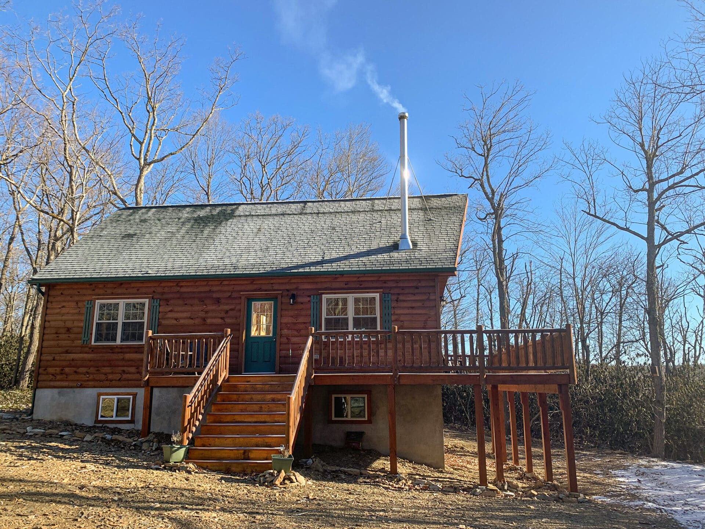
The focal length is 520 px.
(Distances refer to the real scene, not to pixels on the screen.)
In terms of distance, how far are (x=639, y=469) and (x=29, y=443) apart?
15.0m

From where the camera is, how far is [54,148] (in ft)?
81.8

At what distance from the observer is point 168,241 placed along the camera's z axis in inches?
628

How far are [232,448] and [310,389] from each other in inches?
99.1

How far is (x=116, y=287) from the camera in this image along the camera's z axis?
1442cm

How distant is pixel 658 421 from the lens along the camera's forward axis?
1636 cm

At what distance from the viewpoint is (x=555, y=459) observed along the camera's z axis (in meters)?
15.9

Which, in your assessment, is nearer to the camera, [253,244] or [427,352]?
[427,352]

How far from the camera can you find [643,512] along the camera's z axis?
935 centimetres

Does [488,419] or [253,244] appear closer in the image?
[253,244]

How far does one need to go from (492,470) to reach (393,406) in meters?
3.90

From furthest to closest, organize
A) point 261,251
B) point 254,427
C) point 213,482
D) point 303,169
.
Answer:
1. point 303,169
2. point 261,251
3. point 254,427
4. point 213,482

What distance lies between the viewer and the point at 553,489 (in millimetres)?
10414

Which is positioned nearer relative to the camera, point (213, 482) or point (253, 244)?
point (213, 482)

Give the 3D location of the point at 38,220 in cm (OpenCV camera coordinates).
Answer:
(-1613, -224, 2680)

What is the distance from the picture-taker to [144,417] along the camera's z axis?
12.1 metres

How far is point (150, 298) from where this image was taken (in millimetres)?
14273

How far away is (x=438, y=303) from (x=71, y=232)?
710 inches

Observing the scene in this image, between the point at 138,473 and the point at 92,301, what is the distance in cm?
707

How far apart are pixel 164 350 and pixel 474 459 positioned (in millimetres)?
9218

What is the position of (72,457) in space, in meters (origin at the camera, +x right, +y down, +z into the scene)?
(-5.31, 3.66, 9.91)

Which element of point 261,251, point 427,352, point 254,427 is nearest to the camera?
point 254,427

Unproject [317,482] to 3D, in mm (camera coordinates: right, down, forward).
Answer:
(-633, 3939, 9406)
